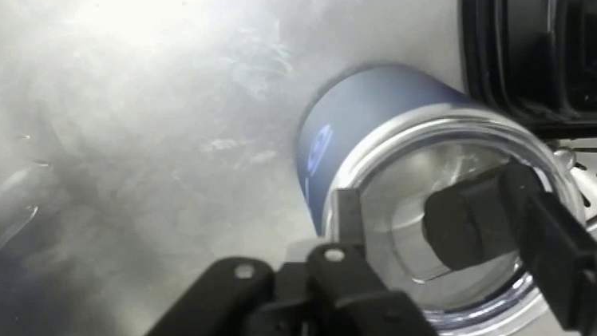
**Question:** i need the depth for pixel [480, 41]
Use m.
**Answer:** 0.283 meters.

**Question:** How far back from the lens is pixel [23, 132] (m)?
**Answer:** 0.292 meters.

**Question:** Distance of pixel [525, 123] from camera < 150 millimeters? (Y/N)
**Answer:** N.

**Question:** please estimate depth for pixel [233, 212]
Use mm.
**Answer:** 315 millimeters.

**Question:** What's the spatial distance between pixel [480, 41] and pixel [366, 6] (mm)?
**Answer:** 59 millimeters.

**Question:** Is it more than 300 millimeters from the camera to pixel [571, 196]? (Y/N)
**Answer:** N.

